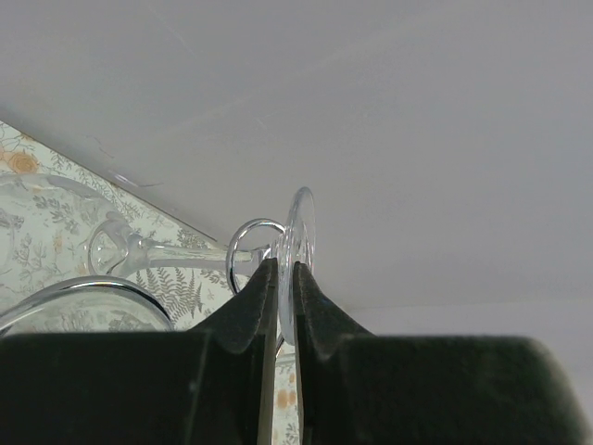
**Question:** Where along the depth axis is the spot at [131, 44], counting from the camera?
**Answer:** 31.1 cm

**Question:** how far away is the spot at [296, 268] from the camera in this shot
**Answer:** 13.4 cm

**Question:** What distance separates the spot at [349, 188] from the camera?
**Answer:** 50.0 cm

